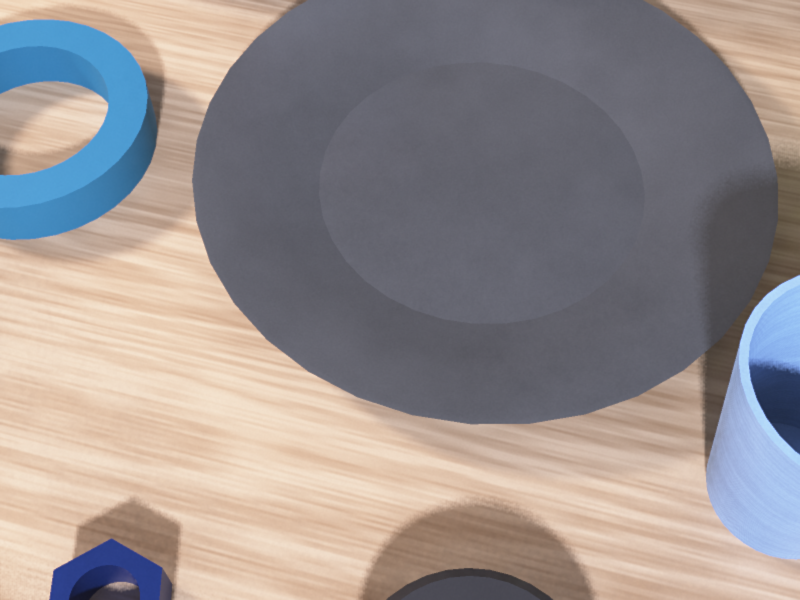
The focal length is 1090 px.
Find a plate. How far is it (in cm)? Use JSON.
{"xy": [486, 200], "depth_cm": 48.9}
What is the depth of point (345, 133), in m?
0.509
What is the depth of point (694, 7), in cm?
55.8
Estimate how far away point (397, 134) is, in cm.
50.9
